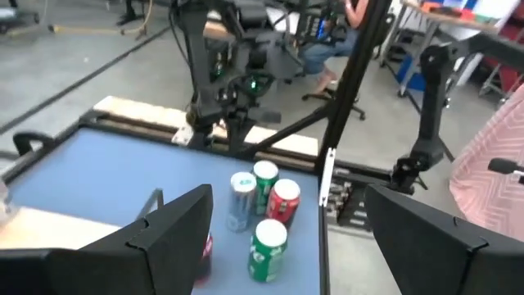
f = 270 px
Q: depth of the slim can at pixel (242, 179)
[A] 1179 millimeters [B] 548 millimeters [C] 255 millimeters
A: B
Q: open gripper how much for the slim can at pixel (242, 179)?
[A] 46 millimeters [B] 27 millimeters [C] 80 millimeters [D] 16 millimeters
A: A
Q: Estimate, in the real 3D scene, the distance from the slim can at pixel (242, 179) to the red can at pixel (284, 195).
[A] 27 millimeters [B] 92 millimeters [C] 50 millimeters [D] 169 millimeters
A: B
